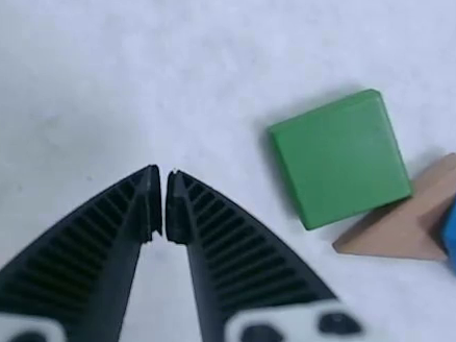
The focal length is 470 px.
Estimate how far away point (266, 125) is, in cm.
16.2
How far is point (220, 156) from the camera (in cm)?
16.5
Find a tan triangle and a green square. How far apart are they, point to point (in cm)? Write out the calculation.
Tan triangle: at (406, 223), depth ~ 16.0 cm
Green square: at (338, 159), depth ~ 15.4 cm
Gap in the image plane ~ 3.3 cm
Depth gap = 16.0 - 15.4 = 0.6 cm
Total distance = sqrt(gap in the image plane**2 + depth gap**2) = sqrt(3.3**2 + 0.6**2) = 3.4 cm
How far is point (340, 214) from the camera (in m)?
0.158
